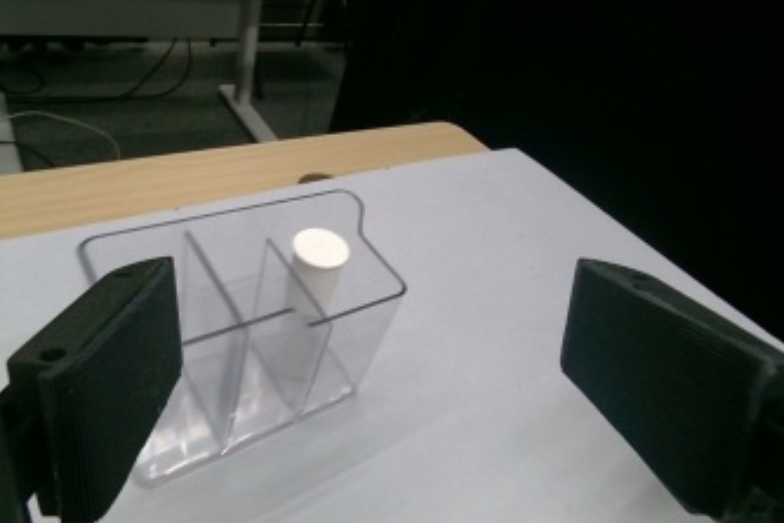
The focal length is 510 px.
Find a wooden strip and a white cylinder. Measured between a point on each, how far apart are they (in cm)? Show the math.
Wooden strip: at (78, 194), depth ~ 38.8 cm
White cylinder: at (311, 283), depth ~ 23.6 cm
Offset in the image plane ~ 19.8 cm
Depth offset = 38.8 - 23.6 = 15.2 cm
Distance = sqrt(offset in the image plane**2 + depth offset**2) = sqrt(19.8**2 + 15.2**2) = 25.0 cm
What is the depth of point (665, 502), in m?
0.293
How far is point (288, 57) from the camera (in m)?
2.133
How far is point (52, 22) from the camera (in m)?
1.281
